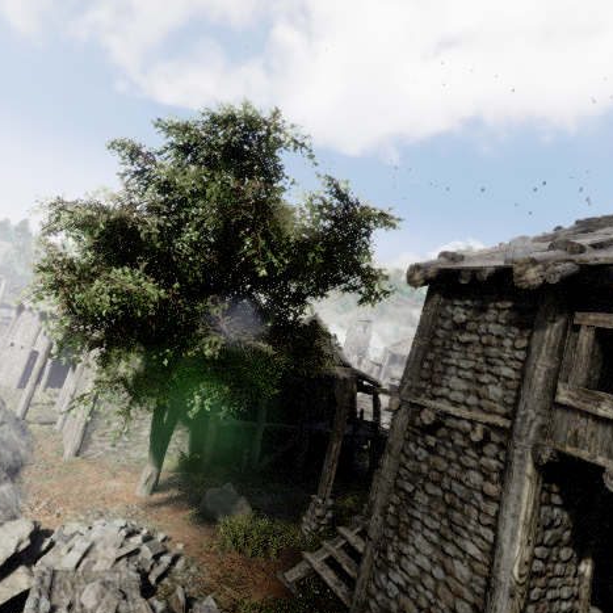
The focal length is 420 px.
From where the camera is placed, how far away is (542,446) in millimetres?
7177

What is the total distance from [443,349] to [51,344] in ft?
66.8

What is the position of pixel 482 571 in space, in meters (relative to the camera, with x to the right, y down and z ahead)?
(2.77, 4.18, 7.49)

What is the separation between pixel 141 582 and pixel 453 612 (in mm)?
6142

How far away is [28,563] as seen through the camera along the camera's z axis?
957 centimetres

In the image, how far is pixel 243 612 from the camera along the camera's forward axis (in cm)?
932

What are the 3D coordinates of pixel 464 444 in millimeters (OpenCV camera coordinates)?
(2827, 2452, 8259)

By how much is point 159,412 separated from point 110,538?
13.4 ft

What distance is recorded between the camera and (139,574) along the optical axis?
9381 mm

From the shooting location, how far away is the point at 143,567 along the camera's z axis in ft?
34.3

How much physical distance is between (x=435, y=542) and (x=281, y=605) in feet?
13.5

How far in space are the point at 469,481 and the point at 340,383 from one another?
6178 millimetres

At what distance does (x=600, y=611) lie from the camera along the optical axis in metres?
8.86

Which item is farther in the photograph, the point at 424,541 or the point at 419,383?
the point at 419,383

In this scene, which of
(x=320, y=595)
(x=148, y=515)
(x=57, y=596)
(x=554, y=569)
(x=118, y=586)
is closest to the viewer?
(x=554, y=569)

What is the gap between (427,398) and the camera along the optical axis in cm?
927

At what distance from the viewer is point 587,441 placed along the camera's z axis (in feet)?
22.7

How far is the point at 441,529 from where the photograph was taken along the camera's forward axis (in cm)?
824

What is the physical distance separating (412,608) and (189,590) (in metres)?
5.03

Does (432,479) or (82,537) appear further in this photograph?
(82,537)

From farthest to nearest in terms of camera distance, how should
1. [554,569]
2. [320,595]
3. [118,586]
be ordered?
[320,595], [118,586], [554,569]

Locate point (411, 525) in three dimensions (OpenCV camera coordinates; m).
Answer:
(1.96, 4.13, 8.76)

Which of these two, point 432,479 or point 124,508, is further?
point 124,508
